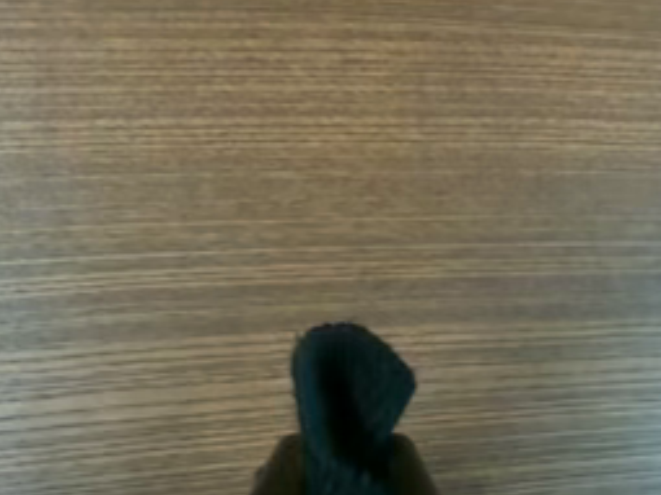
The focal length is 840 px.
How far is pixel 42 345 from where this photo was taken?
0.237 m

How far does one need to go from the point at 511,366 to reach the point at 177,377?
0.325 feet

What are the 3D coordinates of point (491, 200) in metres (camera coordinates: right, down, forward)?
(0.051, -0.015, 0.264)

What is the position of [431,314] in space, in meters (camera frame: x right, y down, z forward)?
(0.031, 0.020, 0.256)

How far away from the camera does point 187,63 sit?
25.6 cm

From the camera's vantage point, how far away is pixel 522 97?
0.272m

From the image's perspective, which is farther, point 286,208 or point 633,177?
point 633,177

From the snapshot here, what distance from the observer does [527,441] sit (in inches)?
10.00

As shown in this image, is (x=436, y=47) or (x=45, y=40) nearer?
(x=45, y=40)

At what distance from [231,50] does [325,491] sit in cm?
19.8

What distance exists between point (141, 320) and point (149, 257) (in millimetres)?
18

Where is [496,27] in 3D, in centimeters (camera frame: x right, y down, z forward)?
(5.5, -7.4, 27.5)

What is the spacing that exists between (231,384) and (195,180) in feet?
0.198

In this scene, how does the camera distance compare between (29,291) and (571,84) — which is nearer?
(29,291)

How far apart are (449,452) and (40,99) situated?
0.519 ft

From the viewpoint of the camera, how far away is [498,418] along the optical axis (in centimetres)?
25.4

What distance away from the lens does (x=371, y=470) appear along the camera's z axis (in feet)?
0.274

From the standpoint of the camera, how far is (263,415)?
243 mm

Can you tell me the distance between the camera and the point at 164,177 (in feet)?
0.818

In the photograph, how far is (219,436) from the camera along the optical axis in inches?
9.46

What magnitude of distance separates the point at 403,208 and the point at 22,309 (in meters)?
0.114
